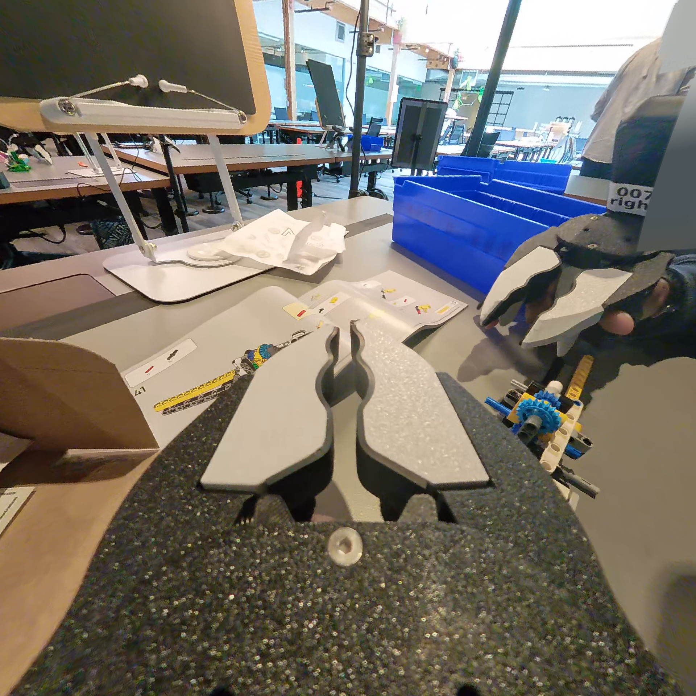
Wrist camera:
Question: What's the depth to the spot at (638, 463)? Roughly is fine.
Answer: 8in

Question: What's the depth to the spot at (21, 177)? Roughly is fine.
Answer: 46in

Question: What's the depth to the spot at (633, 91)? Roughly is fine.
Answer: 41in

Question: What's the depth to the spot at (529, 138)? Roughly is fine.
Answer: 196in

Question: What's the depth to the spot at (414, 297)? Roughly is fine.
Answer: 15in

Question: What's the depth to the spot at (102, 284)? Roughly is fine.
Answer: 13in

